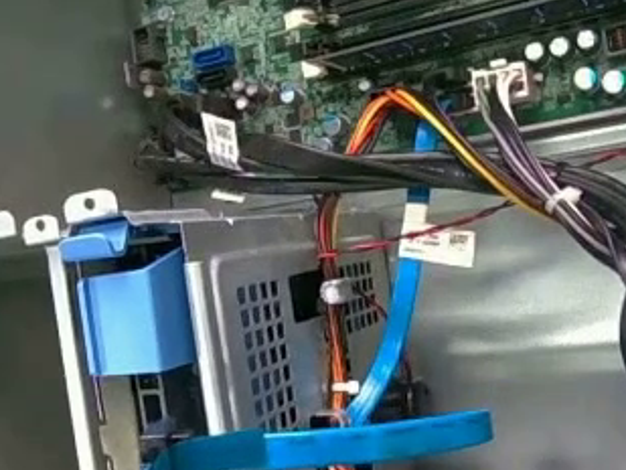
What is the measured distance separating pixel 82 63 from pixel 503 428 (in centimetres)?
22.5

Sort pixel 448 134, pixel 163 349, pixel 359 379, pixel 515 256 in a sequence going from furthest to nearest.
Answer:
pixel 515 256
pixel 359 379
pixel 448 134
pixel 163 349

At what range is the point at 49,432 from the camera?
27.9 cm

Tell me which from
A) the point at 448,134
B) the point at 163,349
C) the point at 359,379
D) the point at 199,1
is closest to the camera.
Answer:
the point at 163,349

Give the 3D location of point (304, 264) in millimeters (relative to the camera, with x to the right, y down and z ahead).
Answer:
(-3, 10, 265)

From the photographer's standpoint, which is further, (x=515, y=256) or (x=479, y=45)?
(x=515, y=256)

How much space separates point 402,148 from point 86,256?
0.138m

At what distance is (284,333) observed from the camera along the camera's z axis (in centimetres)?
24.5

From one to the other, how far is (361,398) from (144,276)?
0.097 meters

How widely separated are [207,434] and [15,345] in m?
0.096

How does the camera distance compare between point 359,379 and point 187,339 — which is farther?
point 359,379

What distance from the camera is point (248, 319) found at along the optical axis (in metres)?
0.227

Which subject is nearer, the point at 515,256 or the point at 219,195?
the point at 219,195

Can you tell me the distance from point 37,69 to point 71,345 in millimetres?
131

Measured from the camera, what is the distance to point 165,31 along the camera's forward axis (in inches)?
14.16

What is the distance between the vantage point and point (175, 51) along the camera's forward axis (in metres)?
0.359

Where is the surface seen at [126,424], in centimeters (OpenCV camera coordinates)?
(-4.9, 5.0, 21.1)

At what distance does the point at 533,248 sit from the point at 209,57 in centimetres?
15.5

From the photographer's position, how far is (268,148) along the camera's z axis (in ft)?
0.872

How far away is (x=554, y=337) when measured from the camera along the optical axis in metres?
0.312

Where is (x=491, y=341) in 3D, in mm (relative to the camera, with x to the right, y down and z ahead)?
(72, 43, 323)

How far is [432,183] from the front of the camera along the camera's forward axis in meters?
0.259

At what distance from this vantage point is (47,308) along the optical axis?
291mm
